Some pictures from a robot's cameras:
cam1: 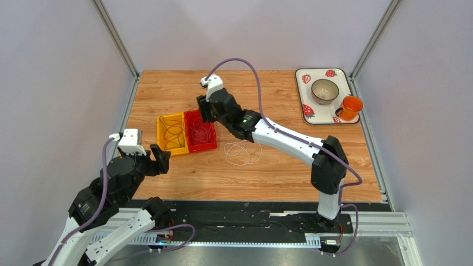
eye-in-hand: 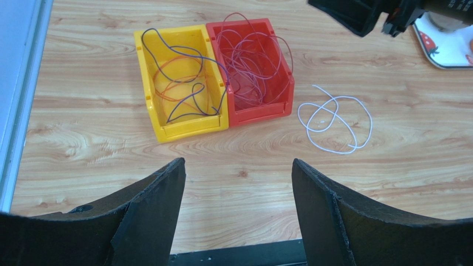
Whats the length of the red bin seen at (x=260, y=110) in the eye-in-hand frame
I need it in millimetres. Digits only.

184

